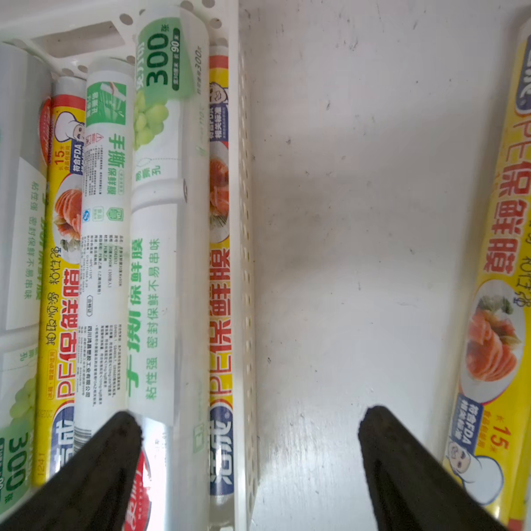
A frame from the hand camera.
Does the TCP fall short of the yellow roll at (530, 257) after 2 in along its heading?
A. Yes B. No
A. Yes
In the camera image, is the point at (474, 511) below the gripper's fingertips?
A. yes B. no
A. yes
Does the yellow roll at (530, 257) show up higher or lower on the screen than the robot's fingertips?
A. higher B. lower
A. higher
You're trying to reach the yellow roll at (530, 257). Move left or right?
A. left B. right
B. right
